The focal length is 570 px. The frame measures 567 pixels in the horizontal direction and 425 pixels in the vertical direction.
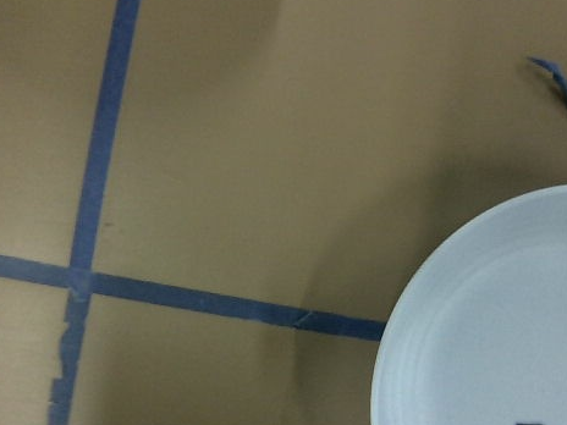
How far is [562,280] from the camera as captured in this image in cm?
27.1

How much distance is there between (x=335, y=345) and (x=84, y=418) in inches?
4.68

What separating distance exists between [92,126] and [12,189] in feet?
0.15

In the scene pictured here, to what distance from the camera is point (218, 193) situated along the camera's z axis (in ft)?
0.86

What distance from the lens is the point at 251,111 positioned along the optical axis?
0.26 m

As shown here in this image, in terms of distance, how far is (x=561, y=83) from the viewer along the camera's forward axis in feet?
0.89

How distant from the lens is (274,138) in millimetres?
263

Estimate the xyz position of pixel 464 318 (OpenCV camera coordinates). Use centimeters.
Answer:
(8.7, 5.1, 26.7)

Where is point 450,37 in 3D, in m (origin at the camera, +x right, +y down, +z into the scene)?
(0.079, -0.083, 0.269)

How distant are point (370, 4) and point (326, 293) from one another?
0.448ft

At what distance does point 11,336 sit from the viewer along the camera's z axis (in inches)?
10.00

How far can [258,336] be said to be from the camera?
261 mm

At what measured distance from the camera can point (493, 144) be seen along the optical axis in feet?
0.89

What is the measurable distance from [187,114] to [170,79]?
0.056 ft

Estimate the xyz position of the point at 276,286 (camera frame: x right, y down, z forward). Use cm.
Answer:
(-0.3, 3.4, 26.2)

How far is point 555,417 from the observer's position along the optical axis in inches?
10.61

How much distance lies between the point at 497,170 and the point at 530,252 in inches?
1.68

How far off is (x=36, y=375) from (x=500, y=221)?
0.22 meters
